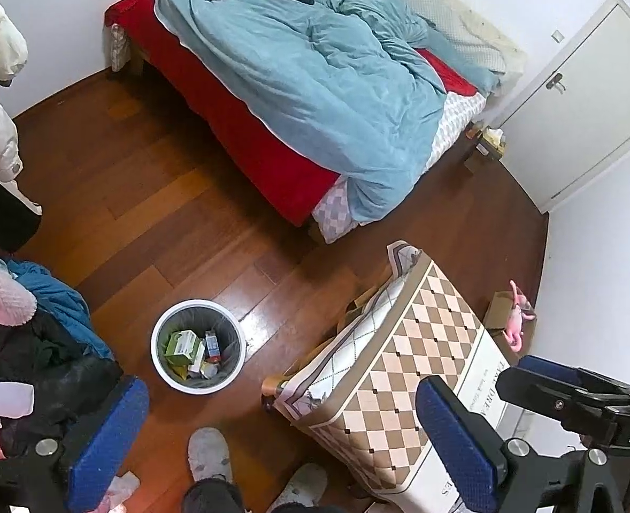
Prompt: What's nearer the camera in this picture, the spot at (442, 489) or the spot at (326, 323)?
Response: The spot at (442, 489)

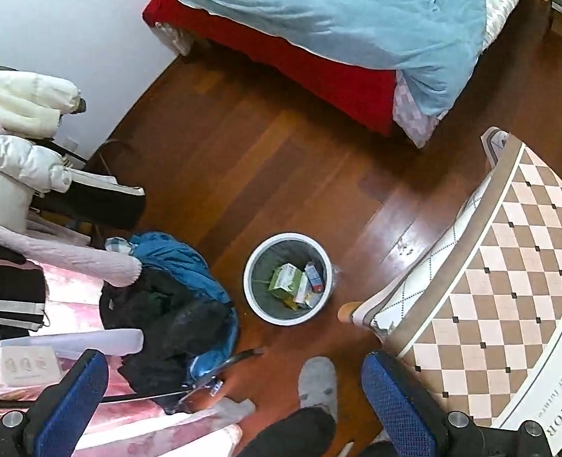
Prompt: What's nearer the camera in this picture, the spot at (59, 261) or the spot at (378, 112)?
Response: The spot at (59, 261)

